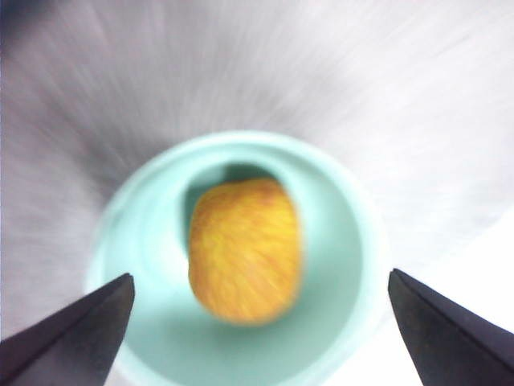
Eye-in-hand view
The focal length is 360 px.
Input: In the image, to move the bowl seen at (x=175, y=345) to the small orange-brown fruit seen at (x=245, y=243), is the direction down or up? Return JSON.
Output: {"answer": "up"}
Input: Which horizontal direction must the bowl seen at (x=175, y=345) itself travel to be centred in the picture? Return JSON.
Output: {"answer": "right"}
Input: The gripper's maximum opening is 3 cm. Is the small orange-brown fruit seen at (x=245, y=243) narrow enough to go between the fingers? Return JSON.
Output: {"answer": false}
